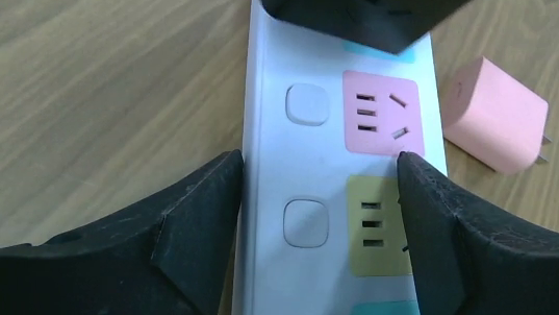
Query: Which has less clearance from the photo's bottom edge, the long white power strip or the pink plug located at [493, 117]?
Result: The long white power strip.
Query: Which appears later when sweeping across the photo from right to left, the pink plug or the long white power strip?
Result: The long white power strip.
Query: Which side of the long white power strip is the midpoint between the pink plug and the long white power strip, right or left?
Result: Right.
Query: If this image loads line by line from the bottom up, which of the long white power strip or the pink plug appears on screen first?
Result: The long white power strip.
